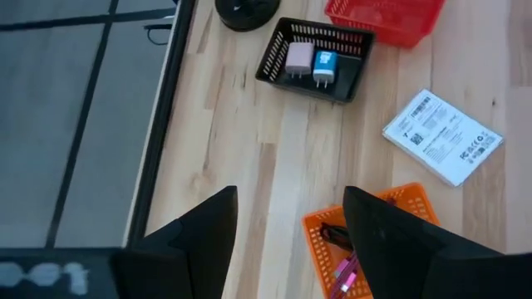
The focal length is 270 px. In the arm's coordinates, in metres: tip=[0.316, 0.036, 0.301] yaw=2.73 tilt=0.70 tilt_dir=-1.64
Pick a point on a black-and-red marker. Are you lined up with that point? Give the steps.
Black-and-red marker: at (334, 235)
Going straight down, the gripper lands at: (335, 225)
Error right in the image ≈ -0.001 m
Error up in the image ≈ -0.015 m
Image right, in the arm's axes = (cos(yaw), sin(yaw)) = (cos(2.73), sin(2.73)) = (-0.916, 0.400)
Image up, in the arm's axes = (-sin(yaw), cos(yaw)) = (-0.400, -0.916)
Move = error right × image right + error up × image up = -0.001 × (-0.916, 0.400) + (-0.015) × (-0.400, -0.916) = (0.007, 0.013) m
Goal = tip + move = (0.316, 0.036) + (0.007, 0.013) = (0.323, 0.049) m
Distance to move = √(0.007² + 0.013²) = 0.015 m
Lined up (within 0.02 m)? 0.015 < 0.02, so yes
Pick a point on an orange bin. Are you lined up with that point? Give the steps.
Orange bin: at (407, 199)
Going straight down, the gripper lands at: (335, 225)
Error right in the image ≈ 0.097 m
Error up in the image ≈ 0.029 m
Image right, in the arm's axes = (cos(yaw), sin(yaw)) = (cos(2.73), sin(2.73)) = (-0.916, 0.400)
Image up, in the arm's axes = (-sin(yaw), cos(yaw)) = (-0.400, -0.916)
Move = error right × image right + error up × image up = 0.097 × (-0.916, 0.400) + 0.029 × (-0.400, -0.916) = (-0.100, 0.012) m
Goal = tip + move = (0.316, 0.036) + (-0.100, 0.012) = (0.216, 0.048) m
Distance to move = √((-0.100)² + 0.012²) = 0.101 m
Lined up (within 0.02 m)? 0.101 ≥ 0.02, so no
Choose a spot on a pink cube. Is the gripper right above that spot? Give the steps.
Pink cube: at (297, 57)
Going straight down, the gripper lands at: (335, 225)
Error right in the image ≈ -0.037 m
Error up in the image ≈ 0.263 m
Image right, in the arm's axes = (cos(yaw), sin(yaw)) = (cos(2.73), sin(2.73)) = (-0.916, 0.400)
Image up, in the arm's axes = (-sin(yaw), cos(yaw)) = (-0.400, -0.916)
Move = error right × image right + error up × image up = -0.037 × (-0.916, 0.400) + 0.263 × (-0.400, -0.916) = (-0.071, -0.256) m
Goal = tip + move = (0.316, 0.036) + (-0.071, -0.256) = (0.245, -0.220) m
Distance to move = √((-0.071)² + (-0.256)²) = 0.266 m
Lined up (within 0.02 m)? 0.266 ≥ 0.02, so no
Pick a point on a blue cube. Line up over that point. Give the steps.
Blue cube: at (323, 67)
Going straight down, the gripper lands at: (335, 225)
Error right in the image ≈ 0.004 m
Error up in the image ≈ 0.234 m
Image right, in the arm's axes = (cos(yaw), sin(yaw)) = (cos(2.73), sin(2.73)) = (-0.916, 0.400)
Image up, in the arm's axes = (-sin(yaw), cos(yaw)) = (-0.400, -0.916)
Move = error right × image right + error up × image up = 0.004 × (-0.916, 0.400) + 0.234 × (-0.400, -0.916) = (-0.097, -0.213) m
Goal = tip + move = (0.316, 0.036) + (-0.097, -0.213) = (0.219, -0.177) m
Distance to move = √((-0.097)² + (-0.213)²) = 0.234 m
Lined up before moving (within 0.02 m)? 0.234 ≥ 0.02, so no
